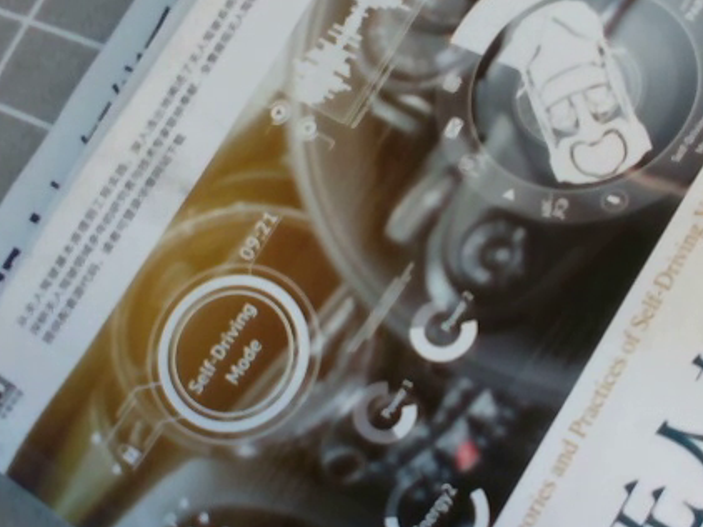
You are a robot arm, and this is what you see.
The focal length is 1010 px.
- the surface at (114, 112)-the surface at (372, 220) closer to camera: The surface at (372, 220).
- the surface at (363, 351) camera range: 22.3 cm.
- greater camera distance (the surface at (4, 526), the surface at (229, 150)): The surface at (4, 526).
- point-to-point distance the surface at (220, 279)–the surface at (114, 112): 6.4 cm.
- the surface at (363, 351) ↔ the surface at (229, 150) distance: 6.4 cm.
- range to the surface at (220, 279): 24.0 cm.
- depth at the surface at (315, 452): 21.8 cm.
